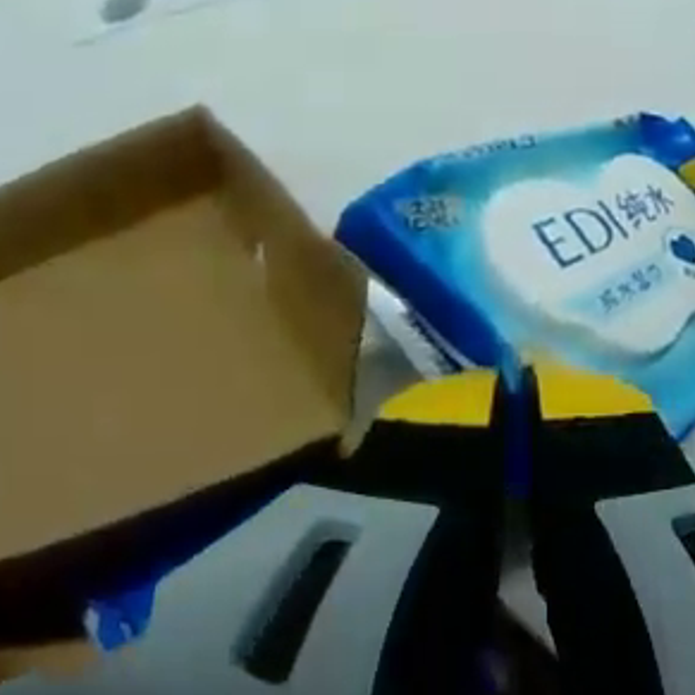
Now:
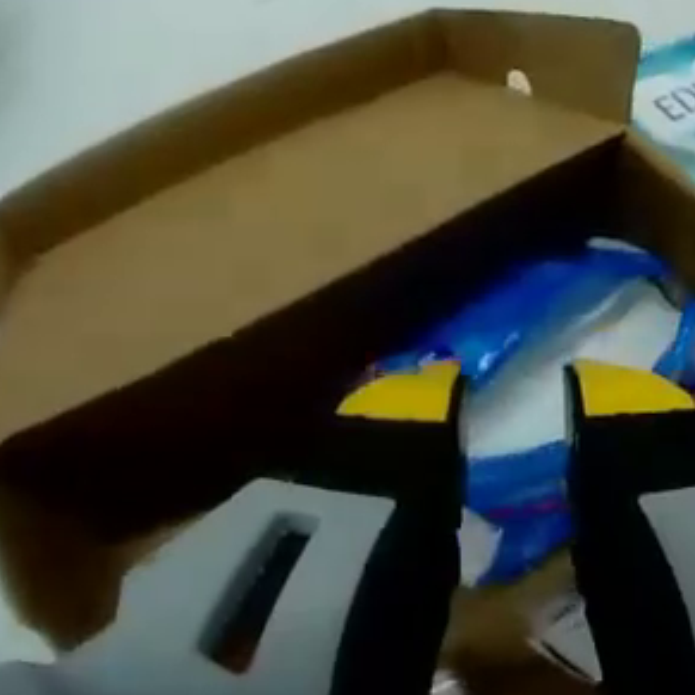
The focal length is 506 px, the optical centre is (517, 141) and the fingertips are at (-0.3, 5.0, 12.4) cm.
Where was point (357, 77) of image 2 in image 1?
[128, 192]
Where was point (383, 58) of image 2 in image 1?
[156, 167]
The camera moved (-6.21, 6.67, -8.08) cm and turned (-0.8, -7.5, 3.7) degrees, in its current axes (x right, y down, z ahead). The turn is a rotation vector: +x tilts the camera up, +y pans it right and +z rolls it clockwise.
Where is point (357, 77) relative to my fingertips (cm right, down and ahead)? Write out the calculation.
In image 1: (128, 192)
Lens distortion: too large to triangulate
Estimated depth ≈ 27.5 cm
Right of the camera ≈ -9.1 cm
Down from the camera ≈ -3.6 cm
Offset = (right, down, depth) − fingertips = (-9.1, -3.6, 27.5) − (-0.3, 5.0, 12.4) = (-8.8, -8.6, 15.1) cm
Between the fingers? no
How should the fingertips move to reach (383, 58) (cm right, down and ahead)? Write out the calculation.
In image 1: (156, 167)
Lens distortion: too large to triangulate
Estimated depth ≈ 28.1 cm
Right of the camera ≈ -7.7 cm
Down from the camera ≈ -4.8 cm
Offset = (right, down, depth) − fingertips = (-7.7, -4.8, 28.1) − (-0.3, 5.0, 12.4) = (-7.4, -9.8, 15.7) cm
Between the fingers? no
